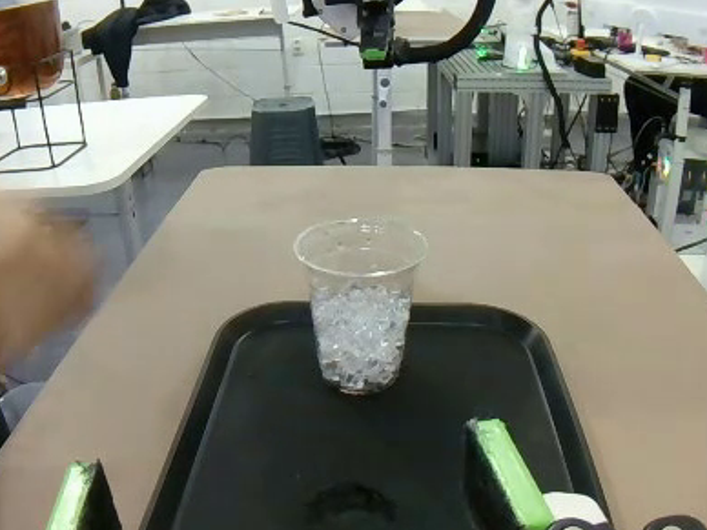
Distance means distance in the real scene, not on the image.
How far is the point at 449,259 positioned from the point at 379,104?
1.718m

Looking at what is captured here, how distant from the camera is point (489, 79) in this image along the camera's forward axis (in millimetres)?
2255

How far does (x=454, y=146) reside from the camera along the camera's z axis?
8.050ft

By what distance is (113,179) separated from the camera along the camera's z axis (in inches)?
35.27

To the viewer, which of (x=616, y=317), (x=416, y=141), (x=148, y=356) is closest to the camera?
(x=148, y=356)

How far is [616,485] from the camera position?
386 mm

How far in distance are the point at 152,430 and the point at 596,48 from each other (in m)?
2.586

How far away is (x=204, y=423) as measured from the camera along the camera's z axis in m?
0.441

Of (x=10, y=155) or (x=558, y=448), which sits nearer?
(x=558, y=448)

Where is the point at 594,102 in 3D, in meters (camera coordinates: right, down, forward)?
(0.923, -0.601, 2.336)

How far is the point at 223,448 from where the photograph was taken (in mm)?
420

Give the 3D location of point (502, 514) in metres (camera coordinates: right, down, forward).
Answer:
(0.028, 0.046, 0.115)

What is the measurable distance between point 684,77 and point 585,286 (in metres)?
2.172

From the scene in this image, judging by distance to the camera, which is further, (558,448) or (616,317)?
(616,317)

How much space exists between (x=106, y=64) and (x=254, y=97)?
928 mm

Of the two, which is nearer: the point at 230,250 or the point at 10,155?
the point at 230,250

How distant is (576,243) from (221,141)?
3439 millimetres

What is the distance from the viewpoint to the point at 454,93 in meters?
2.334

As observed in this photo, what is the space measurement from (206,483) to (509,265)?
15.37 inches

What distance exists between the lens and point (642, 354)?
0.518 m

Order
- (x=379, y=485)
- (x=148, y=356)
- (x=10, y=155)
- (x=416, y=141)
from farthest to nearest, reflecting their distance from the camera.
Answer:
(x=416, y=141) > (x=10, y=155) > (x=148, y=356) > (x=379, y=485)

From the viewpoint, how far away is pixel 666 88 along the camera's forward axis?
95.95 inches

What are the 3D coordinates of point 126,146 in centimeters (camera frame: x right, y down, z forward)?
(-36.7, -19.4, 101.8)
